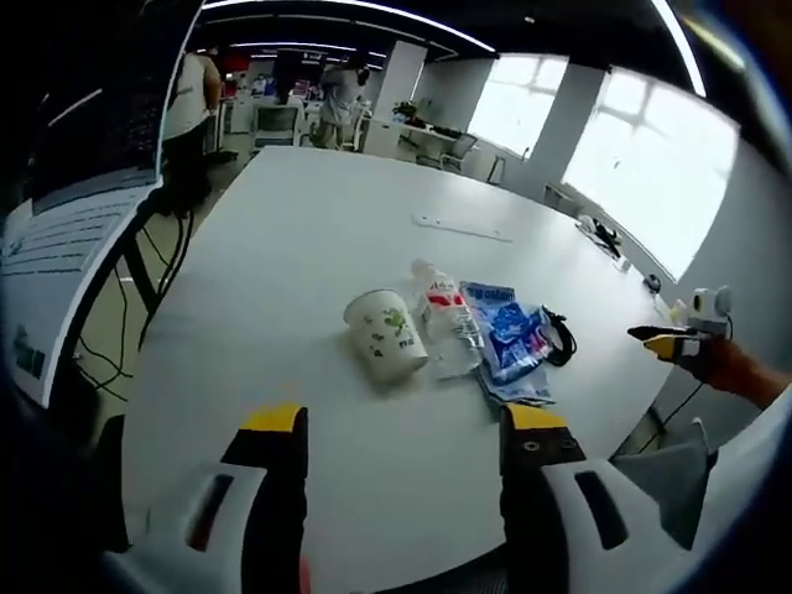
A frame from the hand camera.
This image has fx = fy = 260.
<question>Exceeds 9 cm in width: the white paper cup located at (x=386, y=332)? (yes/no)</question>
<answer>No.</answer>
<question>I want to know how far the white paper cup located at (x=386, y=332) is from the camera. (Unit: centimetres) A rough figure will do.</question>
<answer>25 cm.</answer>
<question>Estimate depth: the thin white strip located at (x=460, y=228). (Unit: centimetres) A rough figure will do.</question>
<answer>62 cm.</answer>
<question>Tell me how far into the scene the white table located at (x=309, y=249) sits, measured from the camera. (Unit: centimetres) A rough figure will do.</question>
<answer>39 cm.</answer>
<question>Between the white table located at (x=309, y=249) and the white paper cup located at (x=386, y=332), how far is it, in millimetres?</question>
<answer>221 mm.</answer>
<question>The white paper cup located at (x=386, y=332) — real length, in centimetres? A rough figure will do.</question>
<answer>10 cm.</answer>
